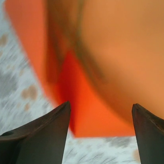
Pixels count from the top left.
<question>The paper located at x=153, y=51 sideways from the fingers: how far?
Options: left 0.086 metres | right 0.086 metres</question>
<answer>right 0.086 metres</answer>
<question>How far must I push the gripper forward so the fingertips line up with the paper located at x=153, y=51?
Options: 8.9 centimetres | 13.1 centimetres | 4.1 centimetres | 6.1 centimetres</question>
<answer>13.1 centimetres</answer>
